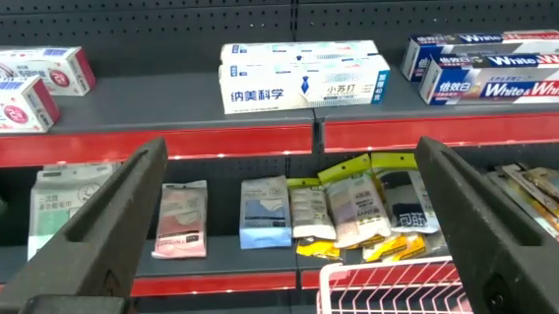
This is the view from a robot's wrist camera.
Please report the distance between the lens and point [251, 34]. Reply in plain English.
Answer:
The camera is 0.638m from point [251, 34].
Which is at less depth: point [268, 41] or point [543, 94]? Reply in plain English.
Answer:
Point [543, 94] is nearer the lens.
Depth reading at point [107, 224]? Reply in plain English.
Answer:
Around 0.081m.
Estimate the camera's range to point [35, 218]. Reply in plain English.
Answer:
0.698m from the camera.
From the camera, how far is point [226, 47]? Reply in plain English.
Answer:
Roughly 0.462m.
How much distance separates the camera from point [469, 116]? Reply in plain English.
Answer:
The depth is 0.437m.
